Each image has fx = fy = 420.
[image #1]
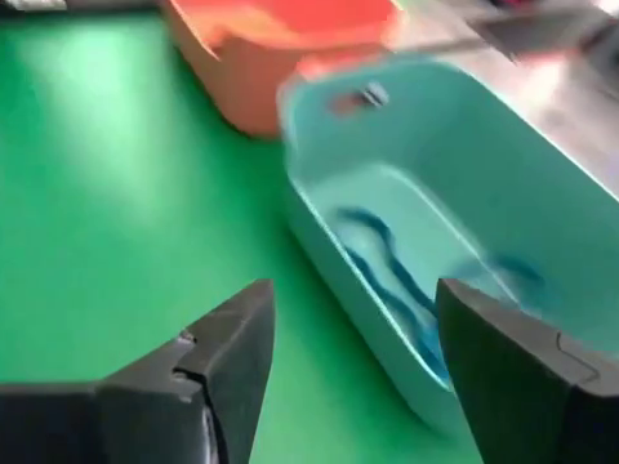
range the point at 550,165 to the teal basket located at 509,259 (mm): 91
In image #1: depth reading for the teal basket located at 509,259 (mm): 370
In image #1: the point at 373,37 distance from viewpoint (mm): 373
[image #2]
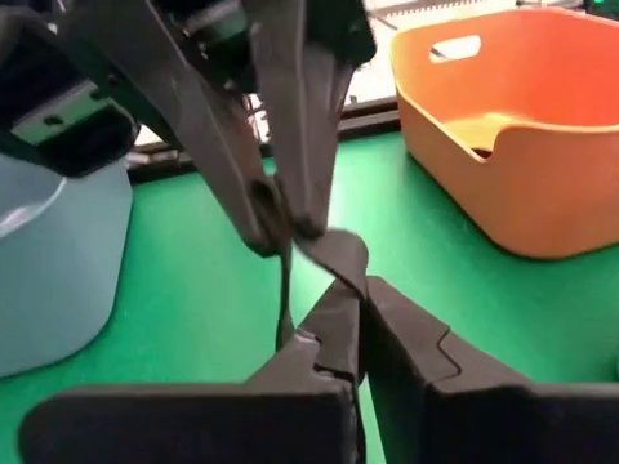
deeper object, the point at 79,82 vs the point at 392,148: point at 392,148
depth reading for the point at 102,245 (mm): 321
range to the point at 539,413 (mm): 34
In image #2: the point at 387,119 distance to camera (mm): 520
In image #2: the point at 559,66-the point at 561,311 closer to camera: point at 561,311
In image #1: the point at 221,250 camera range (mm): 350
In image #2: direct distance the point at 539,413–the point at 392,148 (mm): 475
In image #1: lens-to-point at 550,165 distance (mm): 323
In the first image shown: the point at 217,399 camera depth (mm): 63
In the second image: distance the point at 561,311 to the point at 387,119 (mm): 317
